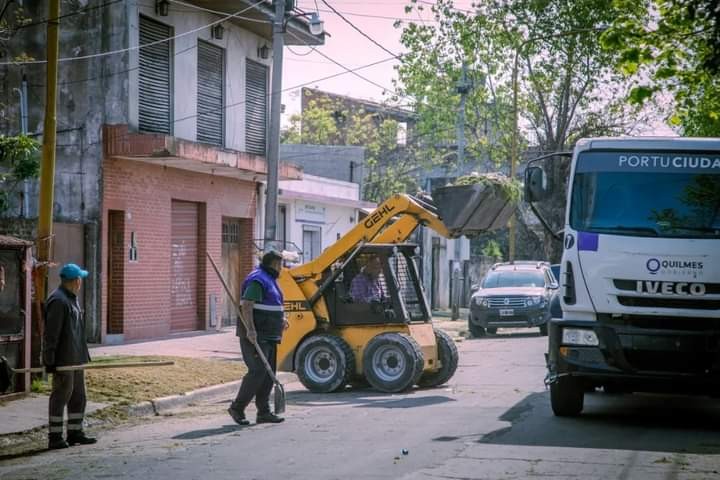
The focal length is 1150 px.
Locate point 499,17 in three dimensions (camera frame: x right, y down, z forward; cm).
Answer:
(459, -732, 3797)

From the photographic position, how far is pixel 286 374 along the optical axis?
18.0 m

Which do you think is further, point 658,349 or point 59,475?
point 658,349

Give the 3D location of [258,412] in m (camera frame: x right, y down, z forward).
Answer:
(-1.10, 1.86, 12.47)

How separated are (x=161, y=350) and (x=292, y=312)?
5.24m

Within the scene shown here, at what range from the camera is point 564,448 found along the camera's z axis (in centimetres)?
1009

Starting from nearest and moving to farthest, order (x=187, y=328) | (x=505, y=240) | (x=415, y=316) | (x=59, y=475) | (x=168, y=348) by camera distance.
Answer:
1. (x=59, y=475)
2. (x=415, y=316)
3. (x=168, y=348)
4. (x=187, y=328)
5. (x=505, y=240)

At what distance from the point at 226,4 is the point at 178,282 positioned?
6.26 m

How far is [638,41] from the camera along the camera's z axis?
38.3 ft

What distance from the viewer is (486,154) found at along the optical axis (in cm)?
4291

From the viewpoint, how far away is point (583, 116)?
39.4 meters

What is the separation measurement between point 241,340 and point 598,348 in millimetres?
3835

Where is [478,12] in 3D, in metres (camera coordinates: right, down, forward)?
(3.97, -7.62, 38.69)

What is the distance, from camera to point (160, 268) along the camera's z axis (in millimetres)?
24375

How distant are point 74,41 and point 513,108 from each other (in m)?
20.1

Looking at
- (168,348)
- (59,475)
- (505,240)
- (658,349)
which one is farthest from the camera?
(505,240)

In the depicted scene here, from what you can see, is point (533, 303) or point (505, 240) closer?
point (533, 303)

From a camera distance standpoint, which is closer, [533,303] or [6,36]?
[6,36]

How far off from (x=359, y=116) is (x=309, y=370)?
5019cm

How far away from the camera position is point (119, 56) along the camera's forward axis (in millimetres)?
22766

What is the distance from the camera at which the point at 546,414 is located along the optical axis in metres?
12.8

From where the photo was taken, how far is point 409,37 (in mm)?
40906

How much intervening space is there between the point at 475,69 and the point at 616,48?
95.3 feet
